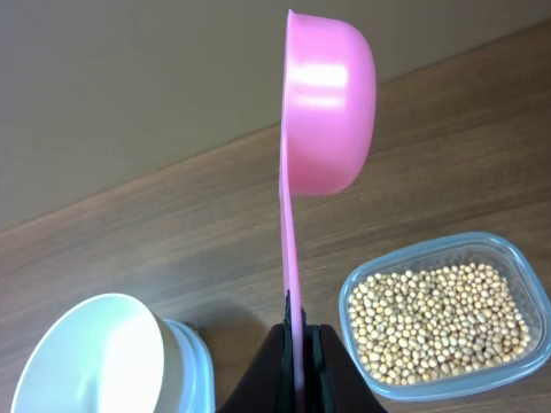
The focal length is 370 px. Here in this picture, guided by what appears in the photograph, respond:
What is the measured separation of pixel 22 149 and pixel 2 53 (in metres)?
0.160

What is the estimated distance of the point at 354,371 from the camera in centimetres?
6.7

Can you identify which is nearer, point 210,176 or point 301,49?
point 301,49

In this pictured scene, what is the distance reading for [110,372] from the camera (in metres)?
0.416

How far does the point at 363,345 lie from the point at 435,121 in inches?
12.14

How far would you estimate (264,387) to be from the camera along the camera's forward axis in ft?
0.206

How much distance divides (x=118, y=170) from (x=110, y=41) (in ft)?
0.757

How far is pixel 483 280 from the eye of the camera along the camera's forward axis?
32.3 cm

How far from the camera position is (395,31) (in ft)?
1.529

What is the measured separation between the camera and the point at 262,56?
1.553ft

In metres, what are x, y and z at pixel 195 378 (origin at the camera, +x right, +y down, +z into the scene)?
(-0.081, 0.176, 0.388)

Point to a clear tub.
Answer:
(544, 333)

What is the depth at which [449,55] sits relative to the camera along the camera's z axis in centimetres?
50.6

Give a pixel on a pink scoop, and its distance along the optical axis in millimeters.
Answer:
[328,103], 110 millimeters

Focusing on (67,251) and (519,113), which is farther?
(67,251)

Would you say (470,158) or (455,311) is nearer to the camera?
(455,311)

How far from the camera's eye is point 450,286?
1.080ft

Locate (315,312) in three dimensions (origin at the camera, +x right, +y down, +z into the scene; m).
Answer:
(0.044, 0.116, 0.405)

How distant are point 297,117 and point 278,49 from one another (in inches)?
15.55
